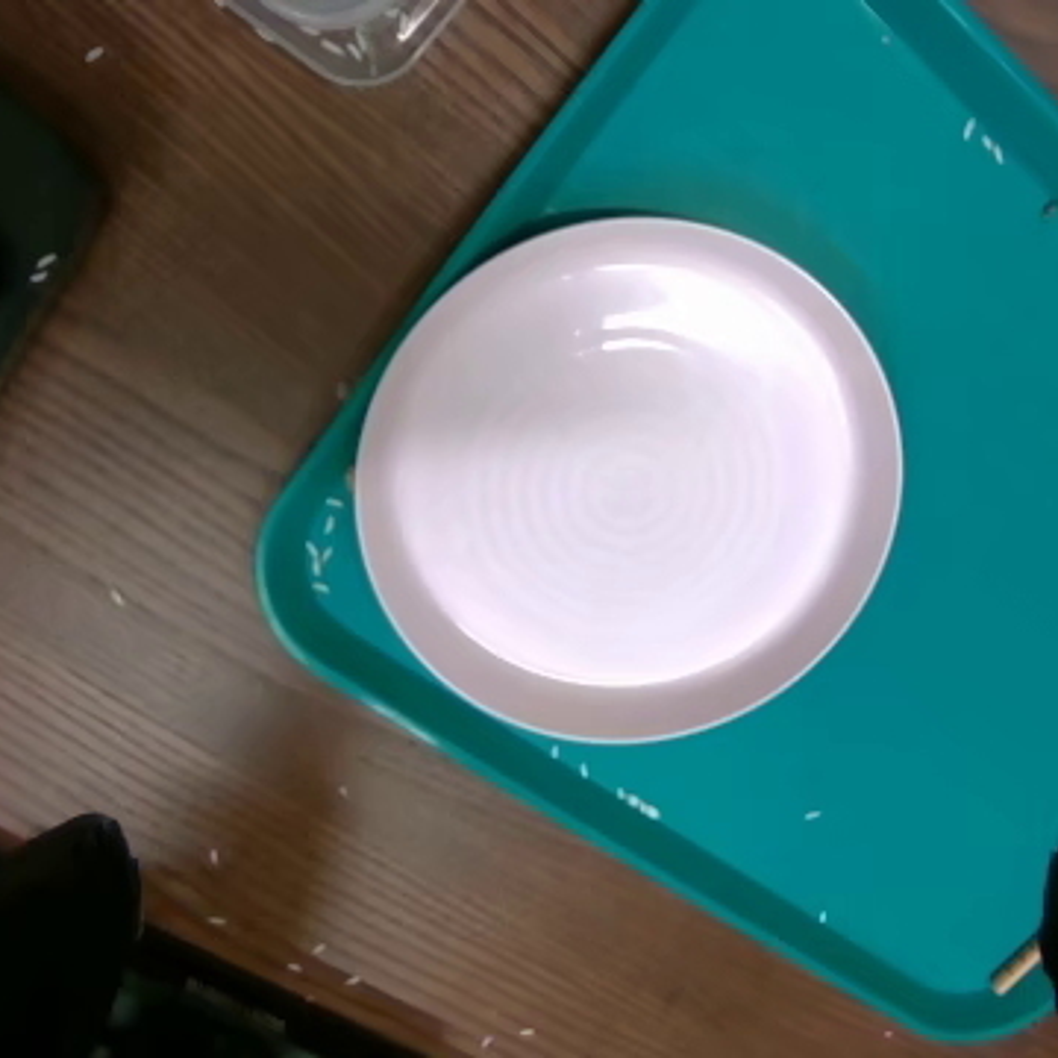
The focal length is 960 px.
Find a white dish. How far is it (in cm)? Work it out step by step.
Pixel: (633, 456)
Opposite edges: (357, 480), (900, 480)
Size in the image = 900 - 357 = 543 px
Real size ~ 19.0 cm
Distance = focal length * real size / size in the image = 960 * 19.0 / 543 = 33.6 cm
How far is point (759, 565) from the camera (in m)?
0.355
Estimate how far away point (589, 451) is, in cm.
33.4
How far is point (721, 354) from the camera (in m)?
0.327
